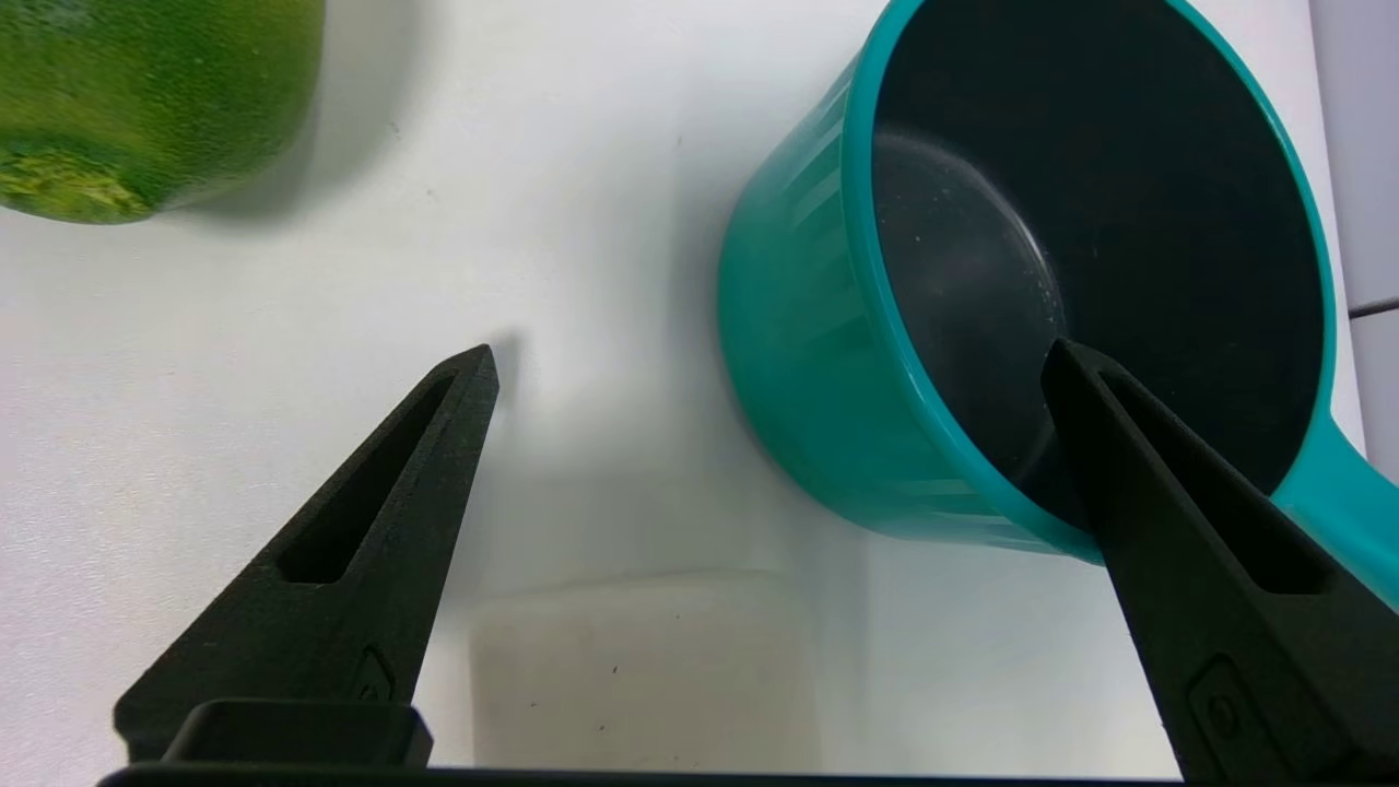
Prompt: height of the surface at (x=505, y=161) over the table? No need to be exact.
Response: 0 centimeters

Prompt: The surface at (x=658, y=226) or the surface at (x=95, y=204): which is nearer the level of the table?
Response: the surface at (x=658, y=226)

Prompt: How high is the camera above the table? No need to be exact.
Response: 15 centimeters

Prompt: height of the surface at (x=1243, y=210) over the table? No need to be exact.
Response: 5 centimeters

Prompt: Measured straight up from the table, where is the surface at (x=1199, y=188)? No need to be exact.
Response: 5 centimeters

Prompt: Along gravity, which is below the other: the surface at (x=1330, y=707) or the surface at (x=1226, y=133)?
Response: the surface at (x=1226, y=133)

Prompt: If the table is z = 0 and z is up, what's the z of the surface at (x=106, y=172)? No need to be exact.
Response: 4 centimeters

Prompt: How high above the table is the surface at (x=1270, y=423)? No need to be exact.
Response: 6 centimeters

